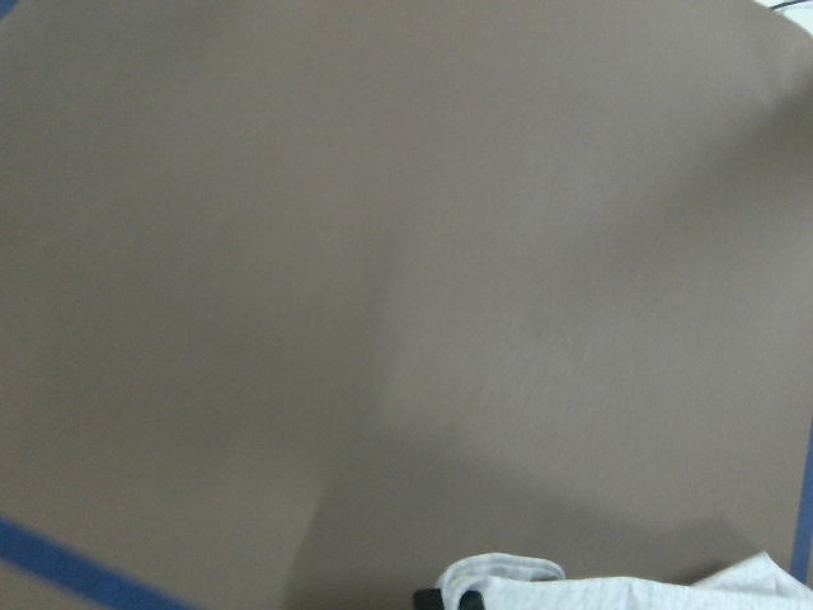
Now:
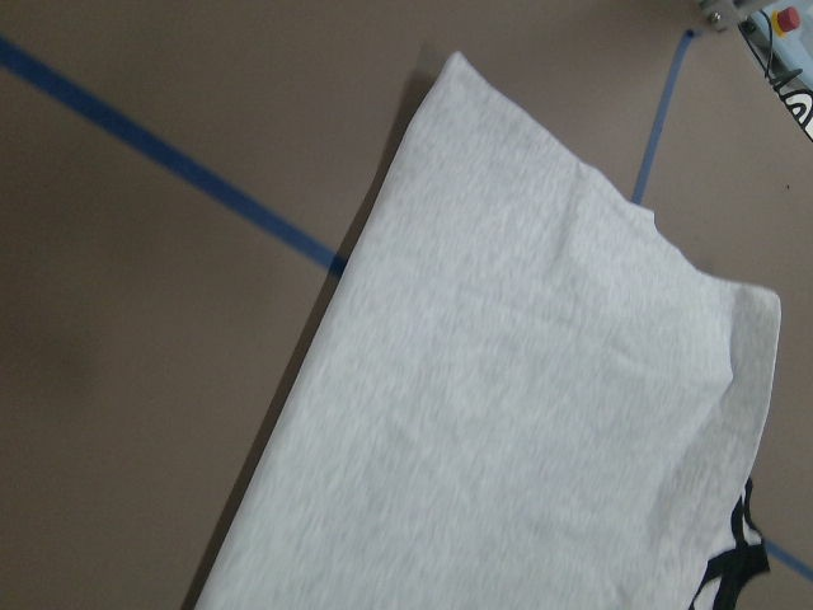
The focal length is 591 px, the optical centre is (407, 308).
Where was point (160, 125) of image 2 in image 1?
[77, 539]
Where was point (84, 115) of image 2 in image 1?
out of view
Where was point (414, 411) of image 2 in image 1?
out of view
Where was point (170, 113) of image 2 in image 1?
[92, 518]
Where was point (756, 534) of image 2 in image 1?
out of view
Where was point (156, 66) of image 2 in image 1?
[76, 456]
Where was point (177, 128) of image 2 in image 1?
[101, 537]
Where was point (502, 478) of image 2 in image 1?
out of view
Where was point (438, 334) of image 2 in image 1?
out of view
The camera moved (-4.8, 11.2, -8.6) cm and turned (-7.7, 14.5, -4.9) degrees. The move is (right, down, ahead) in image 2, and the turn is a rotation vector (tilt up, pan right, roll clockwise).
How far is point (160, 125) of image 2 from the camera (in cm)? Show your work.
In image 1: (77, 539)
Lens distortion: small
Corrected for the turn = (77, 539) rotated by (7.7, -14.5, 4.9) degrees = (-155, 448)
Shift in y = 448 - 125 = 323 px
Pixels from centre = 448 - 308 = 140 px
Depth = (focal length × move down - pixels from centre × move ahead) / shift = (591 × 11.2 - 140 × (-8.6)) / 323 = (6619.2 - (-1204)) / 323 = 7823.2 / 323 = 24.2 cm
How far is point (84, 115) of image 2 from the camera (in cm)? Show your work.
In image 1: out of view, so can't triangulate
Depth ≈ 22.6 cm
